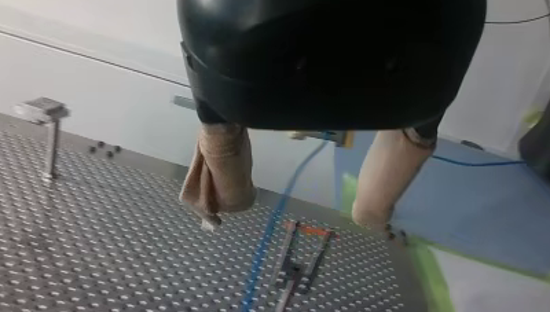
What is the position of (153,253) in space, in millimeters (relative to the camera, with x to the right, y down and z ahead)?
(-147, 118, 507)

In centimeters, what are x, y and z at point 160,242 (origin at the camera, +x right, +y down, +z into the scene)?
(-14.5, 11.0, 52.9)

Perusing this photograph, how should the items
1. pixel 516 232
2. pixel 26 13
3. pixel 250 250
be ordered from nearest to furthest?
pixel 250 250 < pixel 516 232 < pixel 26 13

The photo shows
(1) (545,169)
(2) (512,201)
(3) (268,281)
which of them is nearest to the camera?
(3) (268,281)

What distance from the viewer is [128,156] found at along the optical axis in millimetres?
728

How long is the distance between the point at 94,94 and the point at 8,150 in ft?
1.899

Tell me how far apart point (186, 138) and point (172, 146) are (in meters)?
0.049

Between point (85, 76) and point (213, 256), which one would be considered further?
point (85, 76)

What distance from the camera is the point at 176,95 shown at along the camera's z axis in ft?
3.835

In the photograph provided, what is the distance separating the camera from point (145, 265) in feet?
1.582

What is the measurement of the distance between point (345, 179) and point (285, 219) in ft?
0.632

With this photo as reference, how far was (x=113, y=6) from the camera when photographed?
1328 millimetres

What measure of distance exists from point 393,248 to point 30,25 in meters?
1.194

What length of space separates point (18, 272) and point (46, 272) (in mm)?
24

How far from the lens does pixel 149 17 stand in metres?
1.338

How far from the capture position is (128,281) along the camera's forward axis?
0.451 meters

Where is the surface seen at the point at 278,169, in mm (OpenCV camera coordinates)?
(10, 38, 1163)

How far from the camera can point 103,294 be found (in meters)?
0.424

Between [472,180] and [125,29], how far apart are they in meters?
1.116

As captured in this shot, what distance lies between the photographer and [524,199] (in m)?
1.040

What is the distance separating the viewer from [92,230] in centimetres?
51.6

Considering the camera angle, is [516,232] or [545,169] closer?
[516,232]

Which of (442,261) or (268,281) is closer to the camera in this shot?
(268,281)
